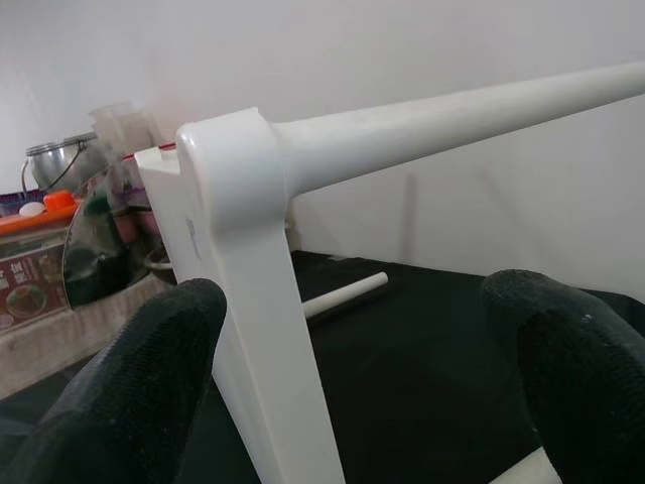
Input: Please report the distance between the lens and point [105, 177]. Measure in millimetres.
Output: 1222
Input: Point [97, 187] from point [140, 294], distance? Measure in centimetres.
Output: 34.3
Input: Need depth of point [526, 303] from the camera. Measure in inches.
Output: 3.2
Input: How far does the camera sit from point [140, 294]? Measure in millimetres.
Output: 1228
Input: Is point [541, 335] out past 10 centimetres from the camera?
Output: nope
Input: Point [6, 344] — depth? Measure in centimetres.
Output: 103.6
